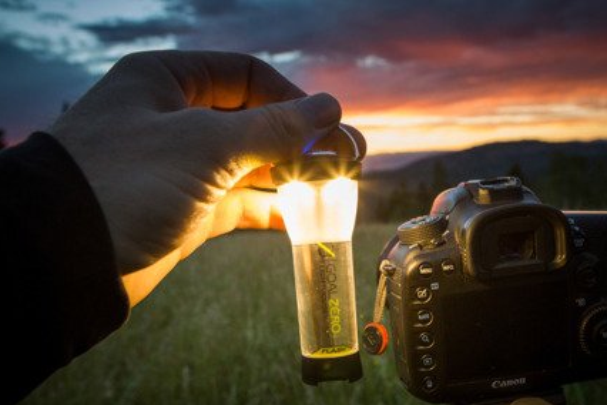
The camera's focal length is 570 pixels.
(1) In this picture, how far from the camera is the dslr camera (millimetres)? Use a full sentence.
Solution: The camera sees the dslr camera at a depth of 287 mm.
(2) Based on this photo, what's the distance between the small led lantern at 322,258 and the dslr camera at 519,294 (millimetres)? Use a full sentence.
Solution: The segment joining the small led lantern at 322,258 and the dslr camera at 519,294 has a length of 101 mm.
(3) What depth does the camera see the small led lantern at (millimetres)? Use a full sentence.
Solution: The small led lantern has a depth from the camera of 293 mm.
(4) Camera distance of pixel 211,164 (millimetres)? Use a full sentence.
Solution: Pixel 211,164 lies at roughly 303 mm from the camera.
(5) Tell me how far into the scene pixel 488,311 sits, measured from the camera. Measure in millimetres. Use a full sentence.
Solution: Pixel 488,311 is at a depth of 288 mm.
